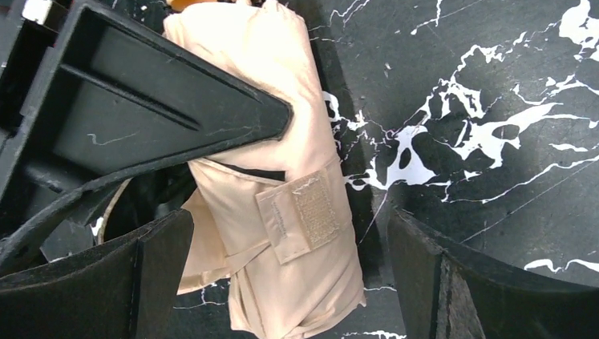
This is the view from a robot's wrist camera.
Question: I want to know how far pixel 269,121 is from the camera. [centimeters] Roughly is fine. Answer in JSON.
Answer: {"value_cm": 14}

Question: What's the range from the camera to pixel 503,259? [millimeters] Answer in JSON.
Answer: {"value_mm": 151}

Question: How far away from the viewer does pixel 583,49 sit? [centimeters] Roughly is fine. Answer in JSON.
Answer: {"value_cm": 13}

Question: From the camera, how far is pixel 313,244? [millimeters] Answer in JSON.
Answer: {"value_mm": 141}

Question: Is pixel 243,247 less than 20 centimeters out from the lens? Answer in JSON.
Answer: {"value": true}

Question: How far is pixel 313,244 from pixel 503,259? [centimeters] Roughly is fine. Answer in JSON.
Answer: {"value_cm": 9}

